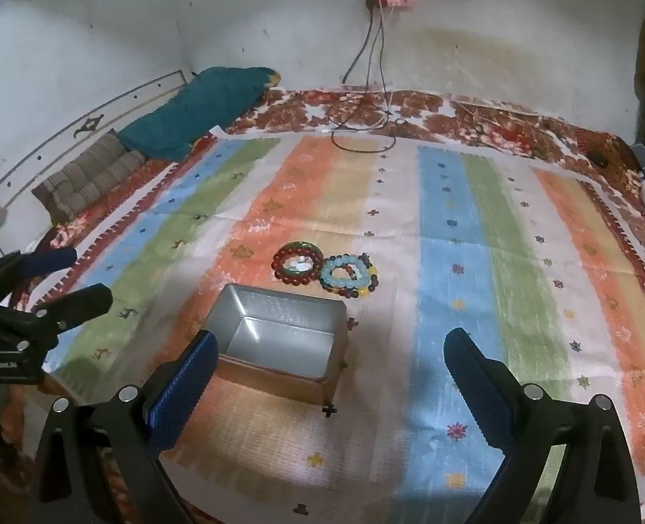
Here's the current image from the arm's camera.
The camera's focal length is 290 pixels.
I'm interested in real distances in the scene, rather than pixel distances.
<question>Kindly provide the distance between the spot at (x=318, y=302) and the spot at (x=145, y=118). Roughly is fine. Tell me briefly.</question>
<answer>Around 970 millimeters.</answer>
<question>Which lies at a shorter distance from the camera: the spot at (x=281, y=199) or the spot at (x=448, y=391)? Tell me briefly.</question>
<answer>Should be the spot at (x=448, y=391).</answer>
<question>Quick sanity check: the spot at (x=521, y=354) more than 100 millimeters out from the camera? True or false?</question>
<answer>true</answer>
